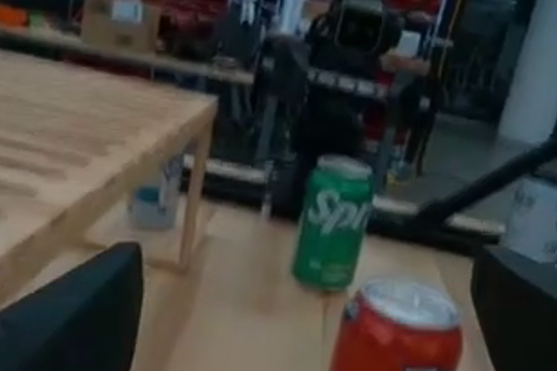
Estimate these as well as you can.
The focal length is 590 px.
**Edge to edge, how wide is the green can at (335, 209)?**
6.1 cm

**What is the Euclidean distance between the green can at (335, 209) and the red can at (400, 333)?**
26.9 cm

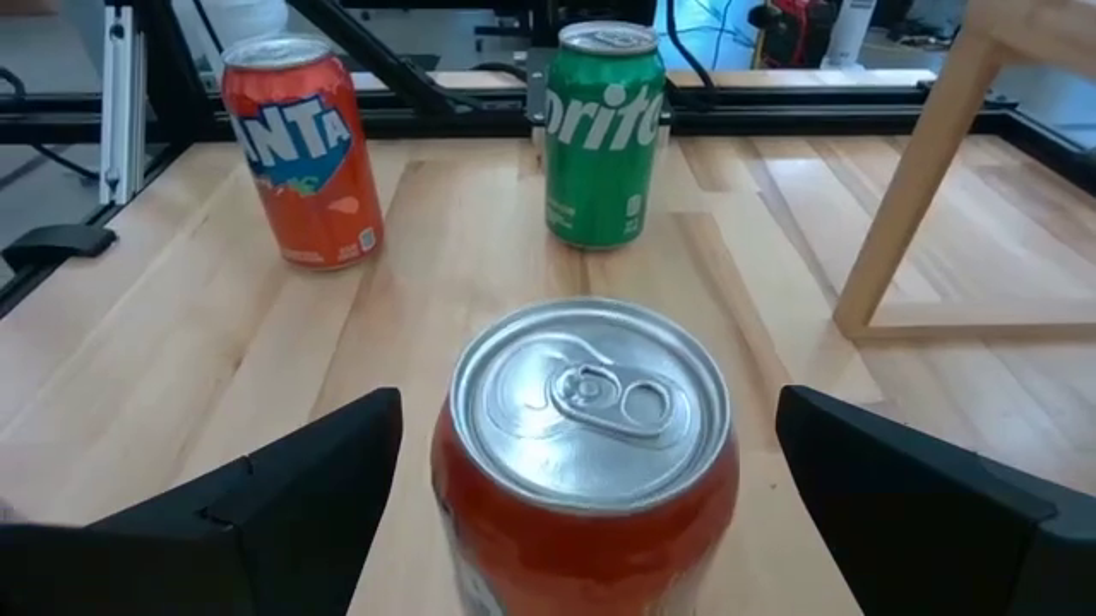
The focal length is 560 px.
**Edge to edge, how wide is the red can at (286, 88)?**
6.2 cm

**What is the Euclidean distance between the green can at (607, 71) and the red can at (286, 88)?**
15.9 cm

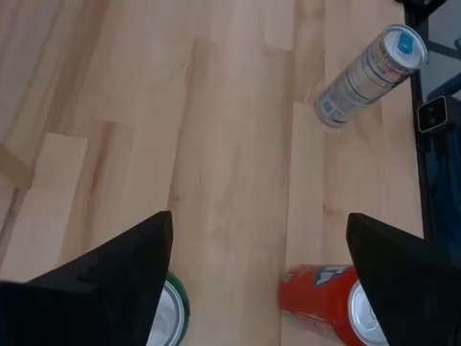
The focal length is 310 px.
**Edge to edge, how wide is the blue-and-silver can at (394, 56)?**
4.9 cm

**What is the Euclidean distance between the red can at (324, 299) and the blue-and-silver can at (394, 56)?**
23.4 cm

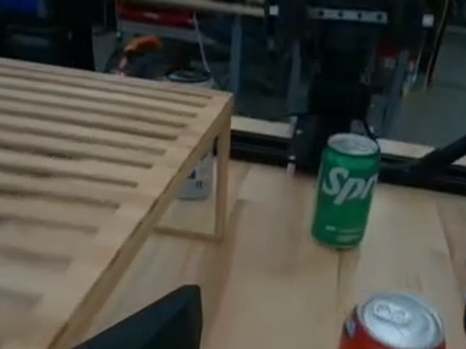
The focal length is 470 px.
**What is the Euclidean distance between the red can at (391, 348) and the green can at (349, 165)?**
26.6 cm

